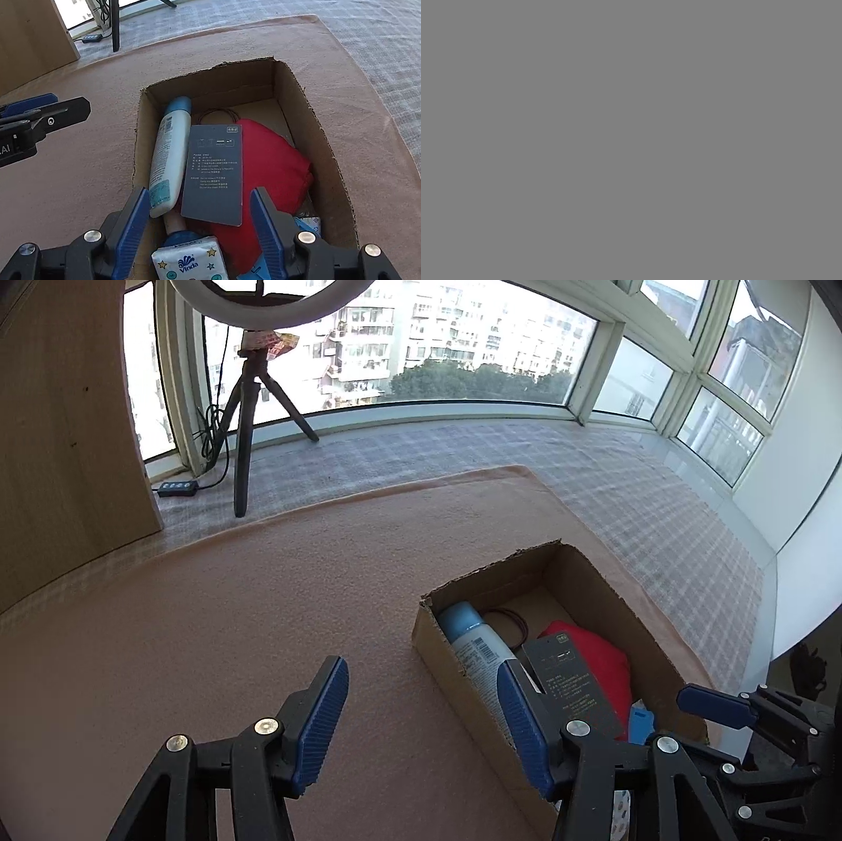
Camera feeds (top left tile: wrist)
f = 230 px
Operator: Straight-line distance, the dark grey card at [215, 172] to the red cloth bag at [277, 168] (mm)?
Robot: The distance is about 57 millimetres.
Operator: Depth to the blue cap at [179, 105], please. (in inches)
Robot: About 10 inches from the camera.
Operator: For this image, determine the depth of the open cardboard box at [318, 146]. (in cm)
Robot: Roughly 19 centimetres.
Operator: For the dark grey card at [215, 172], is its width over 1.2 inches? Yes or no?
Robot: yes
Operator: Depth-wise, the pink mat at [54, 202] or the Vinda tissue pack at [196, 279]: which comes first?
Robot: The Vinda tissue pack is nearer.
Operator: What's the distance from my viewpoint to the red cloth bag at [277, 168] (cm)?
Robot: I'd estimate 20 centimetres.
